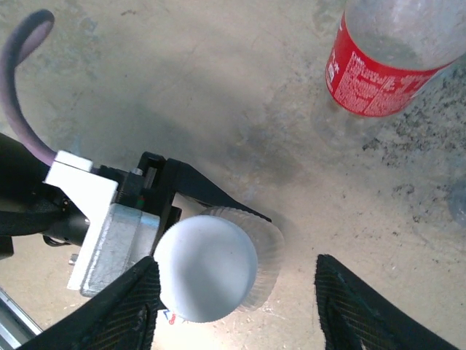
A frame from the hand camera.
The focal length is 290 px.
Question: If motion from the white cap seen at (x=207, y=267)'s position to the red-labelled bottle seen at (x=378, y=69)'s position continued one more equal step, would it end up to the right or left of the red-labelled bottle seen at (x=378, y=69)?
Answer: Right.

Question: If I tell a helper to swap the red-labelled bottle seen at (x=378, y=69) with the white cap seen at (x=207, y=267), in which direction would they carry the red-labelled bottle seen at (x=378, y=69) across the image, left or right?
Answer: Left.

